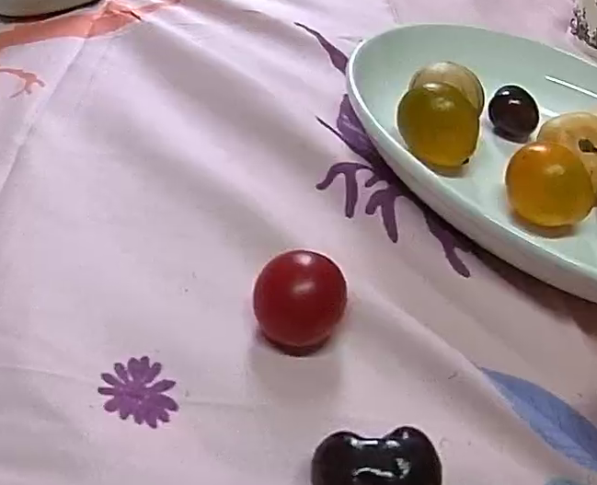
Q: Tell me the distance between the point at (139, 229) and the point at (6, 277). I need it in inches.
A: 2.3 inches
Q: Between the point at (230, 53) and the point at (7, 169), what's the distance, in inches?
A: 6.8 inches
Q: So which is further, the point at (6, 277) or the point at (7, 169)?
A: the point at (7, 169)
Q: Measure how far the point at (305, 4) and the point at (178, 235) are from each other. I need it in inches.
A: 12.4 inches
